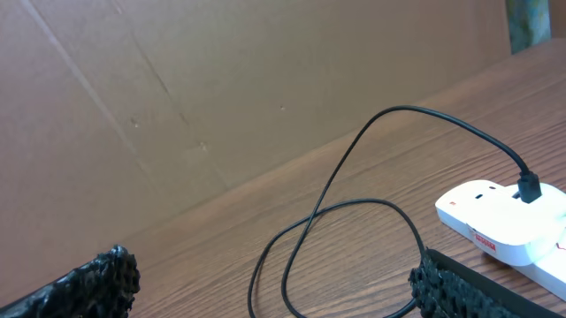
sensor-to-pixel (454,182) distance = 14.0 inches
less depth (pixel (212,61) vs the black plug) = The black plug
